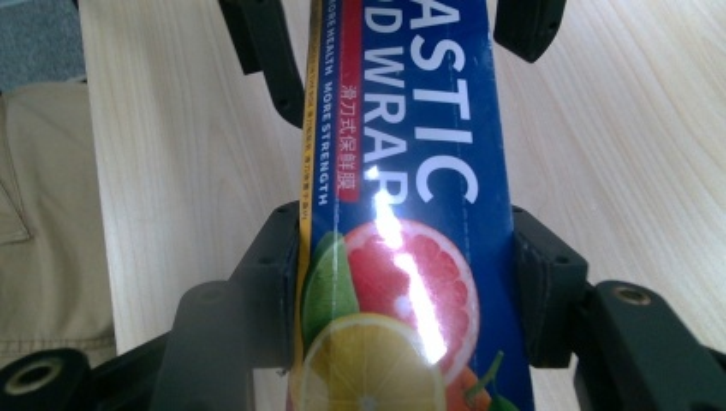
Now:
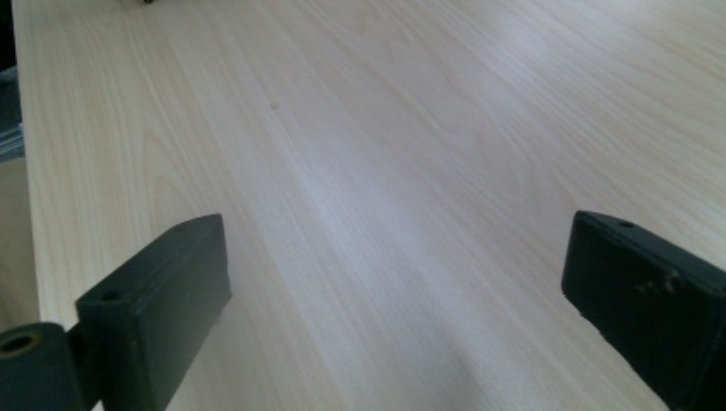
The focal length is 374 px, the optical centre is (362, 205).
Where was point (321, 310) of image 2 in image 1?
hidden
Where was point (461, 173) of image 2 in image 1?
hidden
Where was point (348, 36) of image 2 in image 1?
hidden
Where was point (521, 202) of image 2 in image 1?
hidden
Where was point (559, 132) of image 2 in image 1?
[617, 228]
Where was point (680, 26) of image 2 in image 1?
out of view
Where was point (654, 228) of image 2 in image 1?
hidden
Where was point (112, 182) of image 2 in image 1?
[176, 174]
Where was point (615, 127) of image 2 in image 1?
[673, 236]
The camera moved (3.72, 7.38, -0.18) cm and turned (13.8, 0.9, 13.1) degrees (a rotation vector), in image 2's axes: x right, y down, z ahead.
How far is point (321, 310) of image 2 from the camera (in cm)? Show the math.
Same point in image 1: hidden, so can't triangulate
Depth by eye ≈ 17.0 cm
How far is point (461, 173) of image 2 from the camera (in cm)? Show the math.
Same point in image 1: hidden, so can't triangulate
Depth by eye ≈ 20.6 cm
